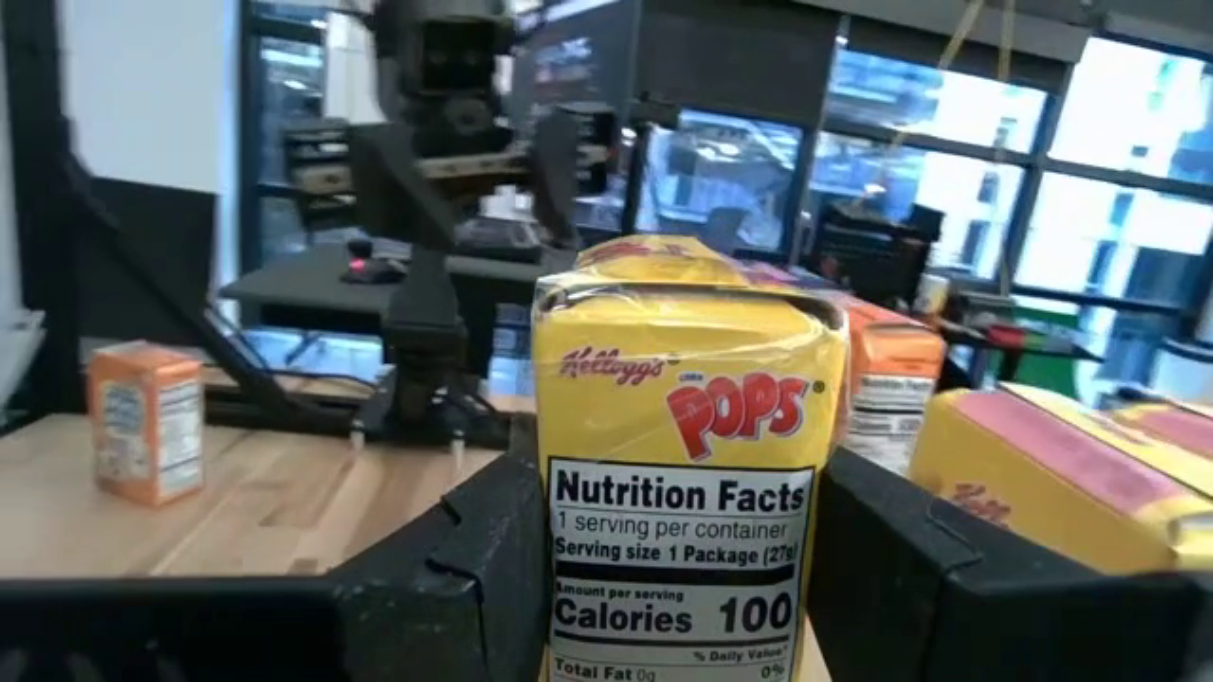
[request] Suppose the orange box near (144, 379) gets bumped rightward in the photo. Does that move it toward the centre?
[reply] yes
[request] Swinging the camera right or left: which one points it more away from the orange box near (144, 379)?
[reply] right
